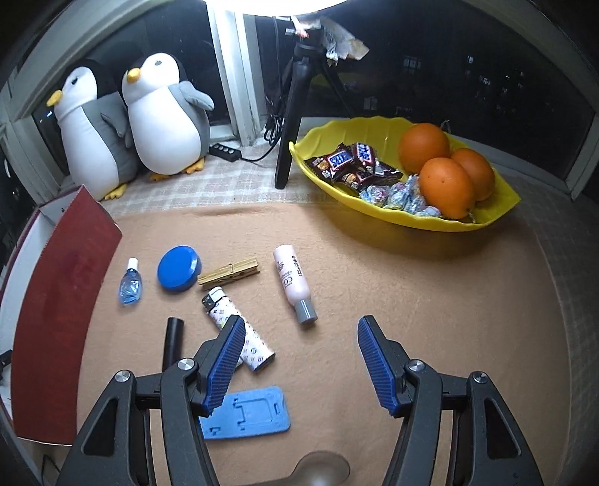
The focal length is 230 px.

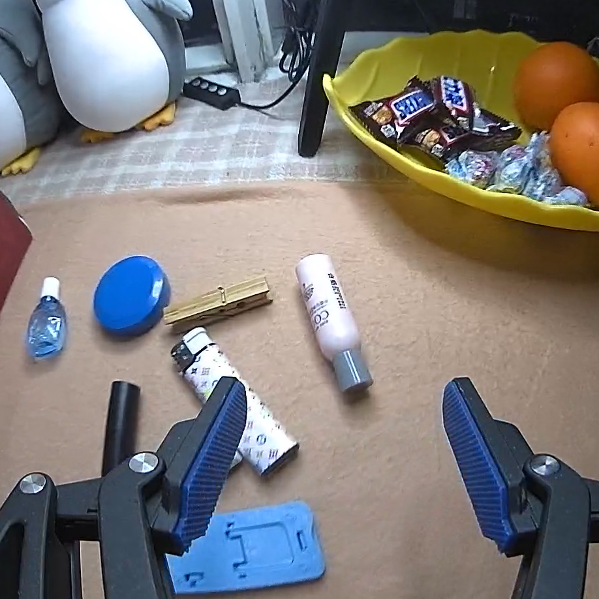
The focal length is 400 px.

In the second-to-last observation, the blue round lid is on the left.
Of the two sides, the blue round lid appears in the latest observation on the left.
